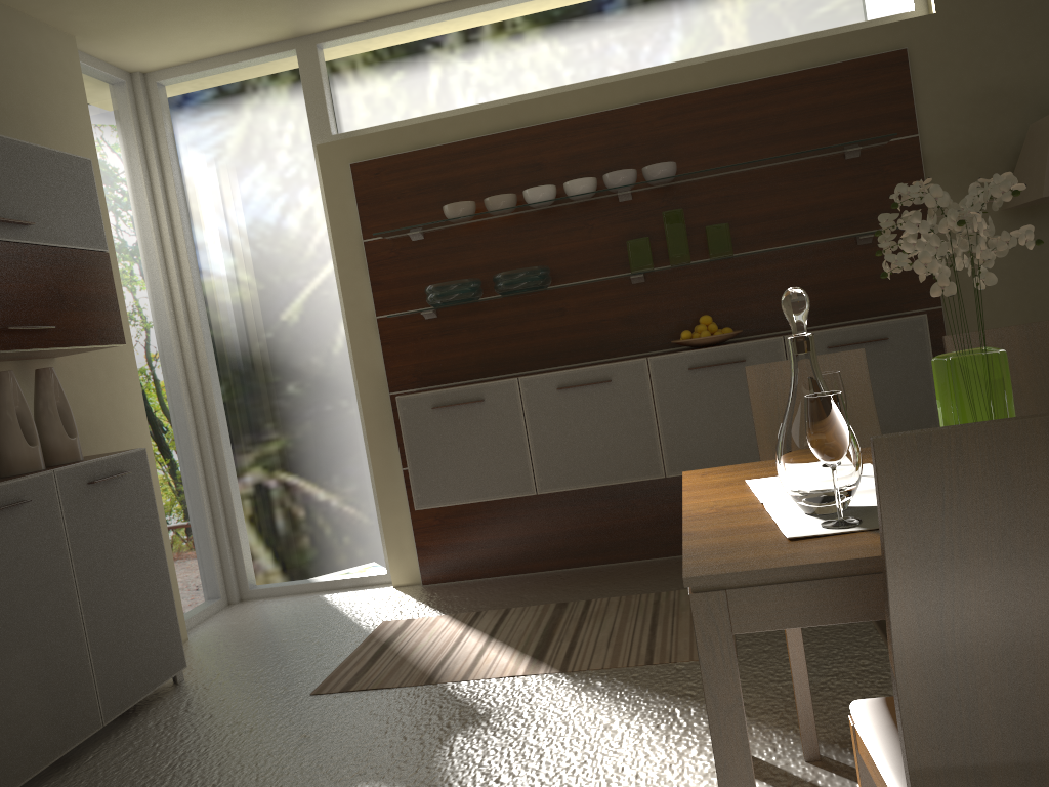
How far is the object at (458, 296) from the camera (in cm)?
451.7
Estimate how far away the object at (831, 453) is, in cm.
159.8
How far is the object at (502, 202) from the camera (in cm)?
447.5
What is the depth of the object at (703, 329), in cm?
429.7
